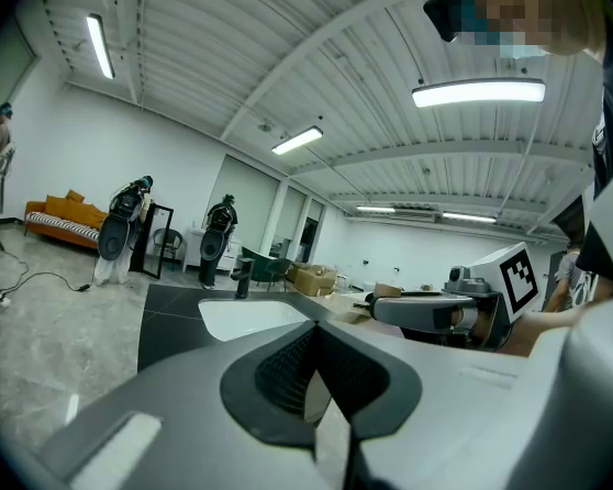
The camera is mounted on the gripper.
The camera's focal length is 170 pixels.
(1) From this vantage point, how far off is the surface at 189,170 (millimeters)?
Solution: 2719 millimeters from the camera.
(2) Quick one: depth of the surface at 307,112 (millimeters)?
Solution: The camera is 1964 millimeters from the surface at 307,112.
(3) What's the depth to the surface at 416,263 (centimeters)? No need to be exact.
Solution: 415 centimeters from the camera.
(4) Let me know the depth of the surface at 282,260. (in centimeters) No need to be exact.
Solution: That's 331 centimeters.
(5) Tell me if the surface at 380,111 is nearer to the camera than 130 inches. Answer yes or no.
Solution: yes
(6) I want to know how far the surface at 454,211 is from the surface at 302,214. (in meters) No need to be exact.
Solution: It's about 4.08 meters.
